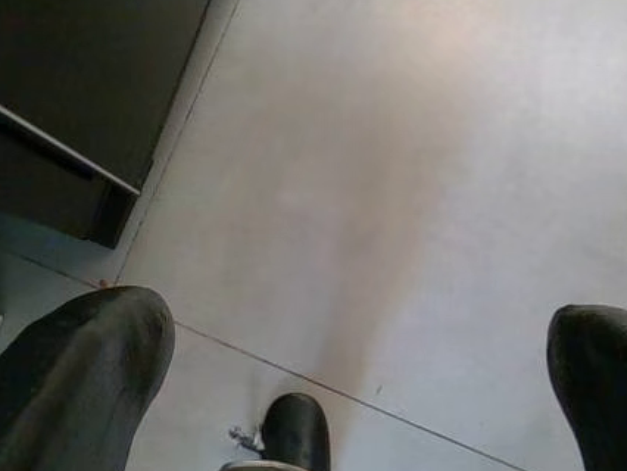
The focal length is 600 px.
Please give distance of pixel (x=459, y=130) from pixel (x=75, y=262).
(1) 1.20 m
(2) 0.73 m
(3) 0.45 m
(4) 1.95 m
3
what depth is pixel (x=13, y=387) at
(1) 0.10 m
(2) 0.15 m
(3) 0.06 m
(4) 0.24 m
3
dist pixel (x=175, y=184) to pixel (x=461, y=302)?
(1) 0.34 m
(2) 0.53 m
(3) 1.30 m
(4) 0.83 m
1
